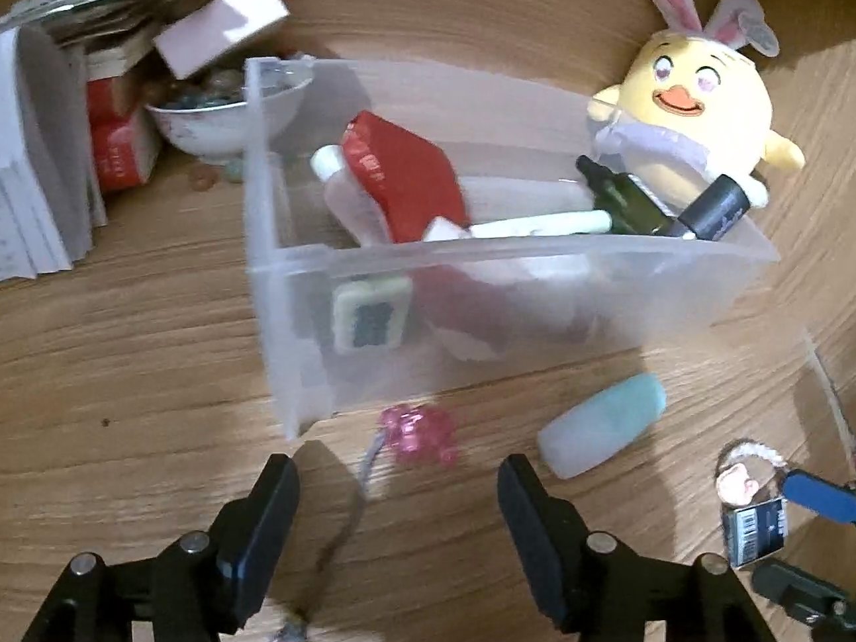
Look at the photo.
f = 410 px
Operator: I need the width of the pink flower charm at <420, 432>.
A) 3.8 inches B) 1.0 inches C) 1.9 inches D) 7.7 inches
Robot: B) 1.0 inches
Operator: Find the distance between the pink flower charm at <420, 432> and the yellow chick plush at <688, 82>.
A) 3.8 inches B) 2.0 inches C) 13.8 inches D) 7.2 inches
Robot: C) 13.8 inches
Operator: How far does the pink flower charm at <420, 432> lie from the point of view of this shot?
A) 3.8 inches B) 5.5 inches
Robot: B) 5.5 inches
